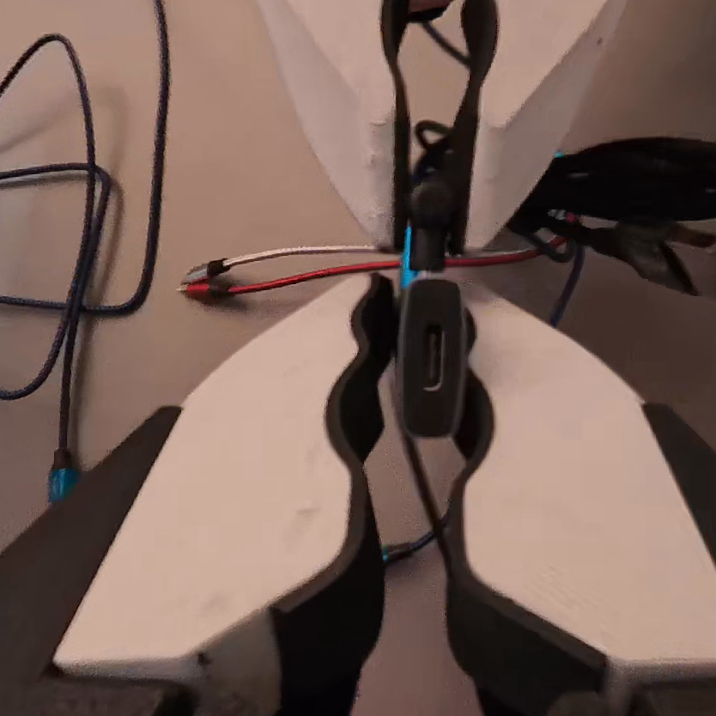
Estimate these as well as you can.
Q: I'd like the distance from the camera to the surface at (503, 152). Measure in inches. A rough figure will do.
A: 4
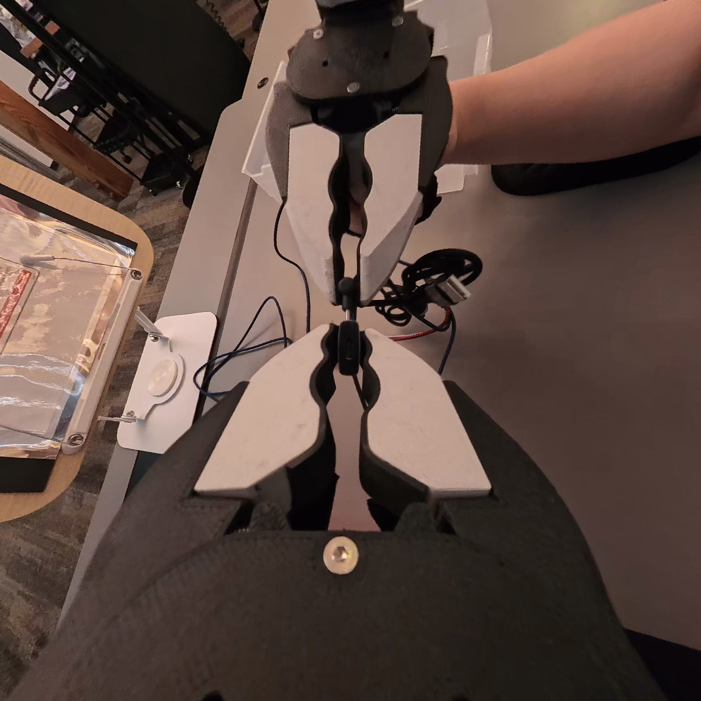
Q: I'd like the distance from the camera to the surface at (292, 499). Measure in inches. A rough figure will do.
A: 3
